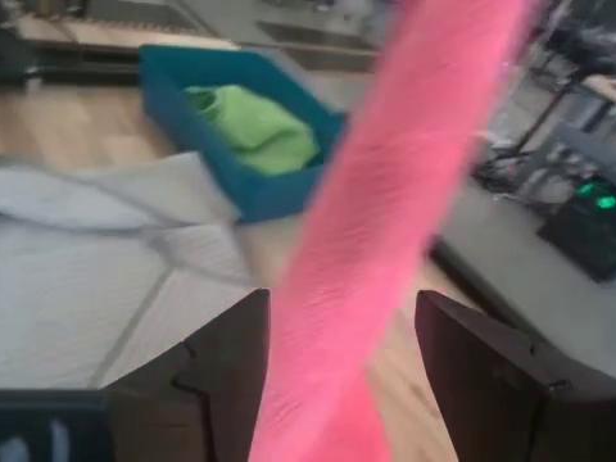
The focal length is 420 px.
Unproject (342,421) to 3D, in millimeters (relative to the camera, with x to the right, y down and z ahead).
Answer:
(23, 130, 282)

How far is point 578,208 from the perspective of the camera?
245.2 centimetres

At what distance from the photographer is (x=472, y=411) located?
7.8 centimetres

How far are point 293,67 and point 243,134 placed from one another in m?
3.049

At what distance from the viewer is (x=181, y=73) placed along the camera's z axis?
0.537 m

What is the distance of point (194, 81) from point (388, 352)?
0.424 meters

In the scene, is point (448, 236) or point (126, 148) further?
point (448, 236)

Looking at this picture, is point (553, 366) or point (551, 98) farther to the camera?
point (551, 98)

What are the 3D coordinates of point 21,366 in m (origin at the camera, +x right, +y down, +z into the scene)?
(-0.169, 0.080, 0.242)

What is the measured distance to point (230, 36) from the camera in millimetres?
3305

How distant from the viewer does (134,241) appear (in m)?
0.341

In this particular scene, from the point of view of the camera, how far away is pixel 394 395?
324 millimetres

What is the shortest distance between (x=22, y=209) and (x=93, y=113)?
0.591ft

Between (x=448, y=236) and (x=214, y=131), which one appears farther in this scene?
(x=448, y=236)

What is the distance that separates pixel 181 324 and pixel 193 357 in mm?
247

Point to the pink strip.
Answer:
(392, 193)

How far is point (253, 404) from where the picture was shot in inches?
3.38

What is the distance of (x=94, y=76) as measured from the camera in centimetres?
49.6
